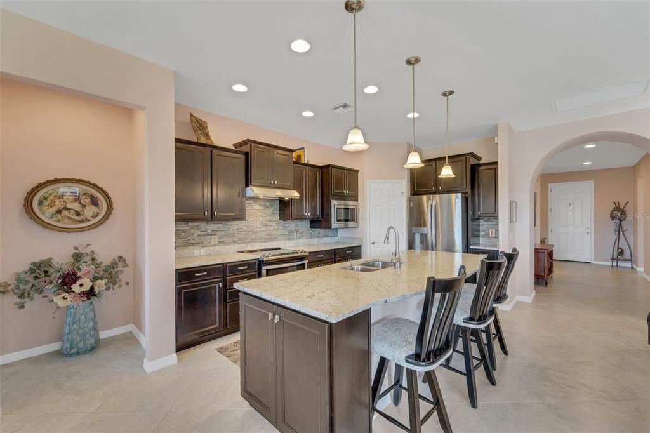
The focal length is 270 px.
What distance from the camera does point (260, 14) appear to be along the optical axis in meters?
1.94

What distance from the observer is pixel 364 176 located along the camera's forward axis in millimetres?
5352

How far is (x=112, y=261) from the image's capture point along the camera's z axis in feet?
10.1

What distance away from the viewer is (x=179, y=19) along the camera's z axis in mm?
1975

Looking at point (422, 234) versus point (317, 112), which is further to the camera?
point (422, 234)

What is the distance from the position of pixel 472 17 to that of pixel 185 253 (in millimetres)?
3656

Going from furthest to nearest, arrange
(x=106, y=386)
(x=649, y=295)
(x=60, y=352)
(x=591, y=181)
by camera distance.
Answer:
(x=591, y=181) → (x=649, y=295) → (x=60, y=352) → (x=106, y=386)

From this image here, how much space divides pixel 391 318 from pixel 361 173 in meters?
3.78

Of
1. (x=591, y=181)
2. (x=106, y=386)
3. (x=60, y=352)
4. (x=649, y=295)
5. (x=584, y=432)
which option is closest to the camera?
(x=584, y=432)

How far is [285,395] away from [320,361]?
43 centimetres

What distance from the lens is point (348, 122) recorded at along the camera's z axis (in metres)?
4.15

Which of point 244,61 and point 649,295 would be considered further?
point 649,295

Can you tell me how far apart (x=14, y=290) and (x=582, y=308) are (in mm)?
6915

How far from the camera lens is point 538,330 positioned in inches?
130

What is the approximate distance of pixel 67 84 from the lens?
2.06 metres

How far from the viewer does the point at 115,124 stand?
3193mm

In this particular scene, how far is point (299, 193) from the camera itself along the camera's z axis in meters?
4.39

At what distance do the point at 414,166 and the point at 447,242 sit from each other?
217 centimetres

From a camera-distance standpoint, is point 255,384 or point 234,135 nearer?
point 255,384

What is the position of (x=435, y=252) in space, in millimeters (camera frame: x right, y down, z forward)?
(1428, 462, 3496)

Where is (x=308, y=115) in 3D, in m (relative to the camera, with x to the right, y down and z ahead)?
(-0.23, -1.42, 3.83)

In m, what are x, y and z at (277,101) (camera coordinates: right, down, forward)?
(-0.60, -1.42, 3.37)

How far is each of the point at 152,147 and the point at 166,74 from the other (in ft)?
2.39
